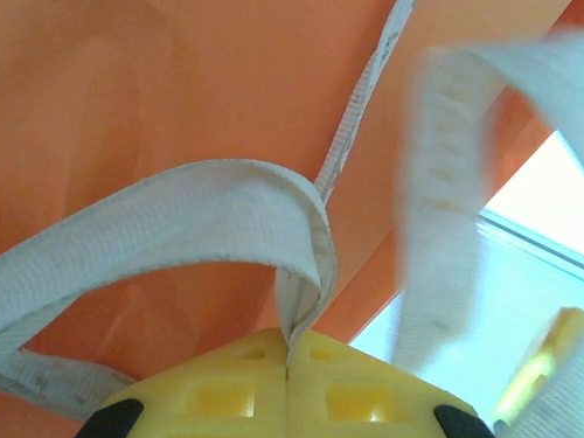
The surface at <507, 235> sits 30.1 inches from the camera.
From where the picture was taken, the surface at <83, 222> is about 3.0 inches away.
By my estimate, the surface at <88, 282> is 3.0 inches from the camera.
Measured from the camera, the surface at <477, 426> is 2.4 inches away.
Straight-line distance, the surface at <567, 214> to the surface at <507, 235>: 4.6 inches.
The straight-line distance between the surface at <204, 409> and the surface at <88, 282> is 1.1 inches.
Straight-line distance, the surface at <83, 222> to the surface at <477, 426>: 2.7 inches.
In camera coordinates, the surface at <470, 396> has a depth of 26.9 inches.
